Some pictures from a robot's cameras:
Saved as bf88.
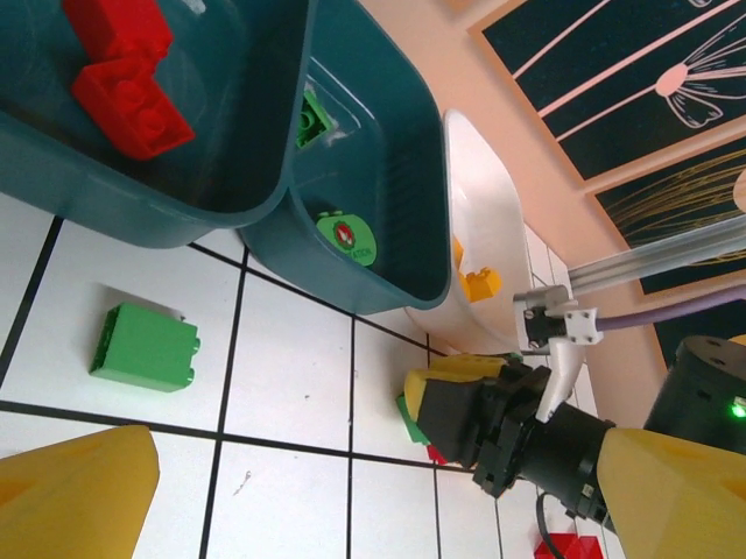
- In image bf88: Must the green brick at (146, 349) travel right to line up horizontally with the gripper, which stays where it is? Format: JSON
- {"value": true}
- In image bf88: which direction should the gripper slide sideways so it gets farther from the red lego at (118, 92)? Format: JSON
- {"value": "right"}
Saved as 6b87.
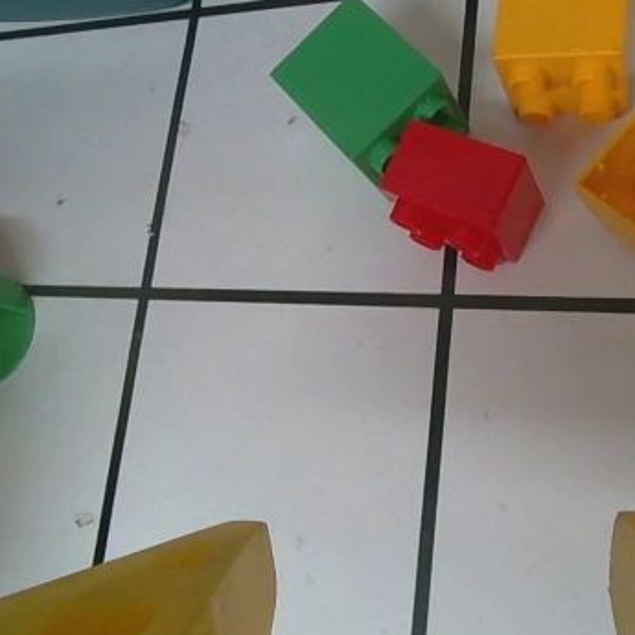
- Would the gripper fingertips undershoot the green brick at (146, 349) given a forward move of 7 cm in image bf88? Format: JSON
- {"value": true}
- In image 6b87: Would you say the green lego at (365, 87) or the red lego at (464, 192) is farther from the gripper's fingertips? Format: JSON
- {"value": "green lego"}
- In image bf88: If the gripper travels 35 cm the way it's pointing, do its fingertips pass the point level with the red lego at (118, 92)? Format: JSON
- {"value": true}
